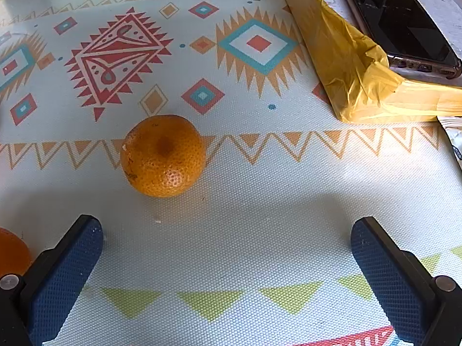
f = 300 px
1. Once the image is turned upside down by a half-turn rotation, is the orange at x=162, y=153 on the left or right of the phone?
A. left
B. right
B
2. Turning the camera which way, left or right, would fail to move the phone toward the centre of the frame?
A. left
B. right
A
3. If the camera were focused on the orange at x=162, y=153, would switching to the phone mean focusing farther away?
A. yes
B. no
A
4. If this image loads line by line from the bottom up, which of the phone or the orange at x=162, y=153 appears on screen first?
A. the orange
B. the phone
A
